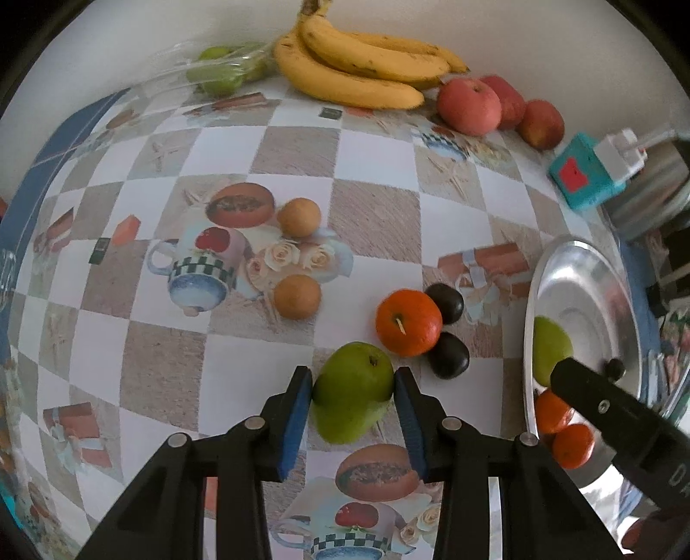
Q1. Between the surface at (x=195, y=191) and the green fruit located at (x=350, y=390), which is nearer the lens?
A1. The green fruit located at (x=350, y=390)

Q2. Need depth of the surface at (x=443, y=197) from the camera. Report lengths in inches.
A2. About 7.5 in

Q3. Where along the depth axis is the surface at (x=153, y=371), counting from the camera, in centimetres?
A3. About 12.9 cm

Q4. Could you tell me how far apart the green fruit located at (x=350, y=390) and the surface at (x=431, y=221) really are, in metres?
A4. About 0.137 m

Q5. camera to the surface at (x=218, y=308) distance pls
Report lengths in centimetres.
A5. About 14.7 cm

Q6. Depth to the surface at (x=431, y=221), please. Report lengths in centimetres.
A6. About 18.3 cm

